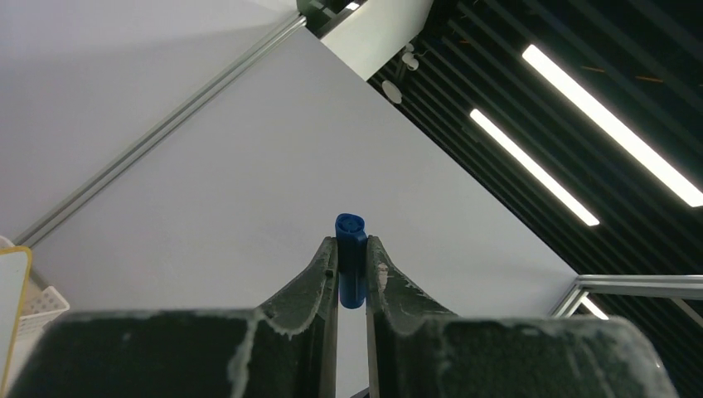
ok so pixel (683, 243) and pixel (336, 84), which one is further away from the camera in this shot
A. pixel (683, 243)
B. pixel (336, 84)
A
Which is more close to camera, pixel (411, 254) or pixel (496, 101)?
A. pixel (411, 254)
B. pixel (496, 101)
A
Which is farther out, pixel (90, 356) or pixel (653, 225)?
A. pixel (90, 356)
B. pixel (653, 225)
B
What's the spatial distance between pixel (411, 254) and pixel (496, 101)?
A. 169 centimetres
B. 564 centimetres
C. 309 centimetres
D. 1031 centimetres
A
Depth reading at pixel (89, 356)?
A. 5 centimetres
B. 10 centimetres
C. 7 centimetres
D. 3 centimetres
D
